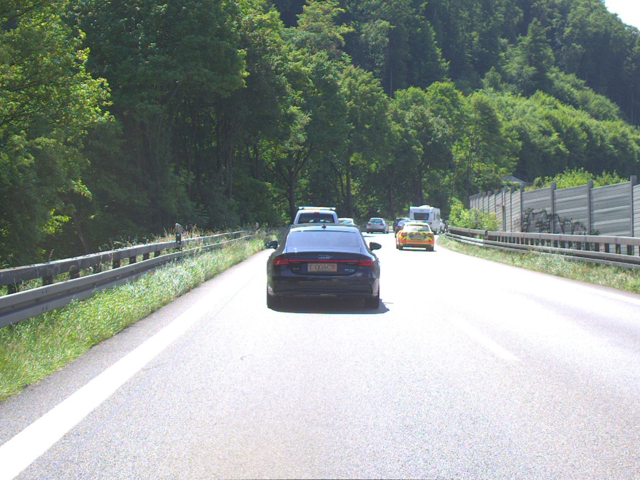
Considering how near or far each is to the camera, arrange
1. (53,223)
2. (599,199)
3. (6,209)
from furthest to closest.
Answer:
(599,199) → (53,223) → (6,209)

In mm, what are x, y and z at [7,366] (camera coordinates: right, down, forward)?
(-2666, 1072, 11701)

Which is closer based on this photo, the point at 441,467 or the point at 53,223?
the point at 441,467

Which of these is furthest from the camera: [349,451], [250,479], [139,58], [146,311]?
[139,58]

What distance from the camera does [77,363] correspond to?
14.2 metres

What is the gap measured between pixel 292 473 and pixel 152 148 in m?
64.2

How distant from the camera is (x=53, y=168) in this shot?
28539 mm

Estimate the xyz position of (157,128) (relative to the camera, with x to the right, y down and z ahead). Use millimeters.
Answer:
(-8639, -5907, 72924)

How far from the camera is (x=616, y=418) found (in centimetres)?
1077

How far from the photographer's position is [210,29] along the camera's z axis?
69.4 metres

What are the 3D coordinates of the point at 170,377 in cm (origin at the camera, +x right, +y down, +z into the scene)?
(-144, 131, 1321)

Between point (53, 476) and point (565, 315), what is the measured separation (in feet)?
50.4

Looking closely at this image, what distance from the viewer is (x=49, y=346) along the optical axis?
44.5 ft

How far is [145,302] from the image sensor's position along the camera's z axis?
19935 millimetres

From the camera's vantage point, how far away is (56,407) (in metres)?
11.0

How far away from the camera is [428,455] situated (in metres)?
9.06

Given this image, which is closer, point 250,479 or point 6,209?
point 250,479

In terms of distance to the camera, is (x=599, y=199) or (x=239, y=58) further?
(x=239, y=58)

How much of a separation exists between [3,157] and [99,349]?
9.00 m

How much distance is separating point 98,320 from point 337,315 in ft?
19.7

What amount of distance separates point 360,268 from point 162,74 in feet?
155

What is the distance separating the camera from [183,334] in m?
17.8

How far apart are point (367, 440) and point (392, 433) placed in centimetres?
33
